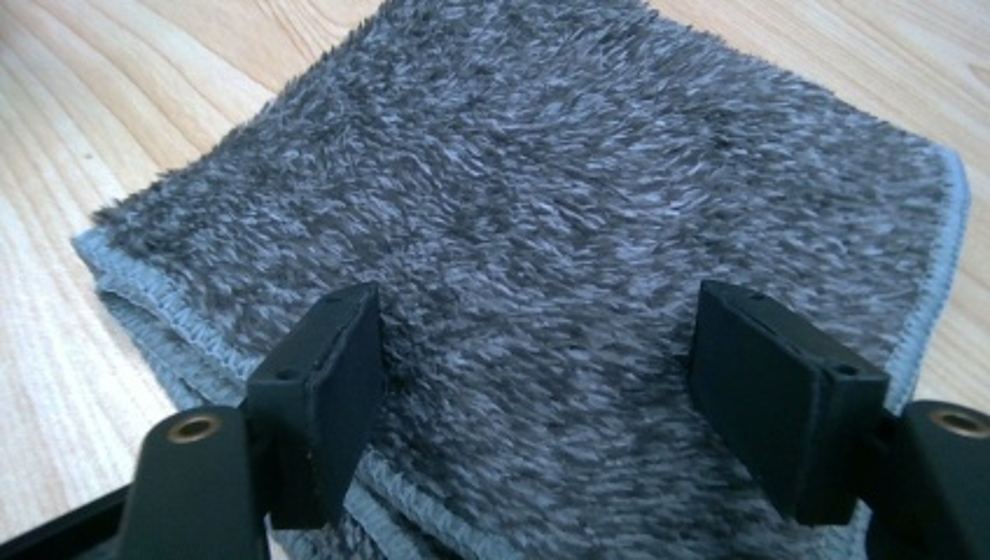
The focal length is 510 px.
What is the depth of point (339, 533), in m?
0.083
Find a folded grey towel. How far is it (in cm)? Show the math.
Location: (561, 199)
Edges: (94, 279), (951, 279)
Span in the image = 951 - 94 = 857 px
Real span: about 17.8 cm
Distance = focal length * real span / span in the image = 510 * 17.8 / 857 = 10.6 cm
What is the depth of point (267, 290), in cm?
9.9
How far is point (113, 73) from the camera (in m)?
0.145
